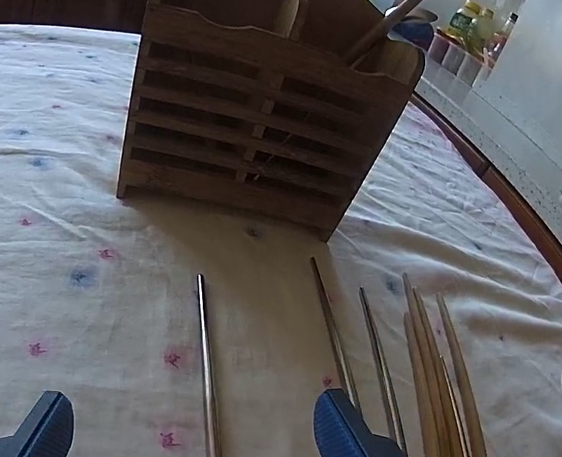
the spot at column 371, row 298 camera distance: 261 millimetres
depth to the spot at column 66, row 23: 1050 millimetres
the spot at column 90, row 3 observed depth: 1038 millimetres
